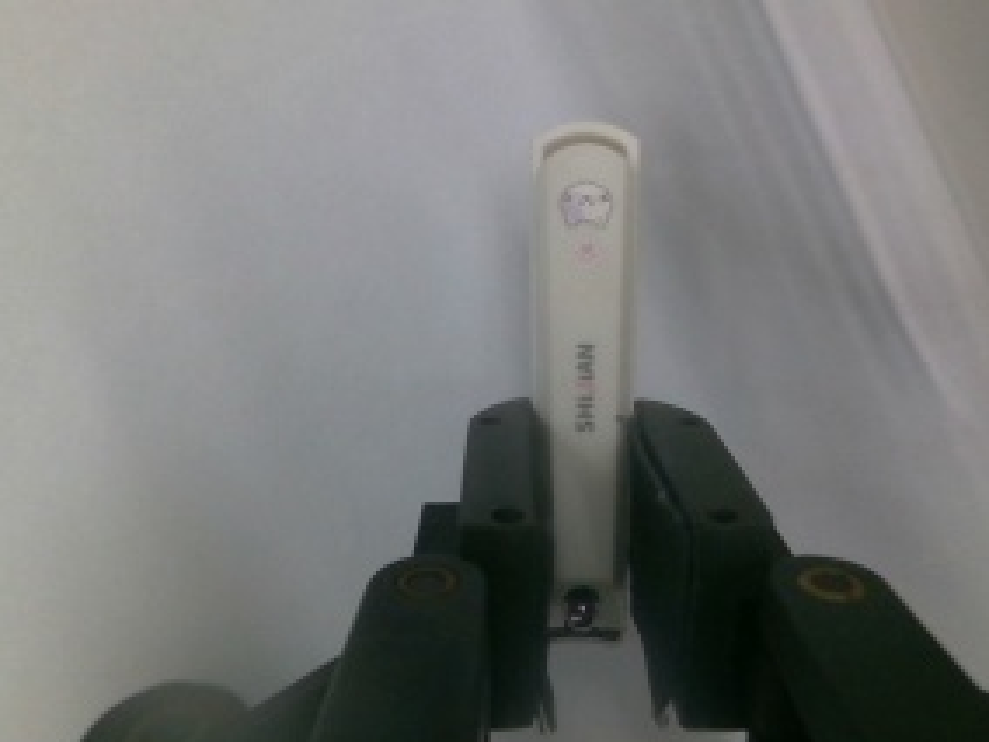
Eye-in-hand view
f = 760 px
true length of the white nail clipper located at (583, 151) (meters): 0.060
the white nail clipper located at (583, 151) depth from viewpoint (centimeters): 8.5
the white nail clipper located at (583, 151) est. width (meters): 0.010
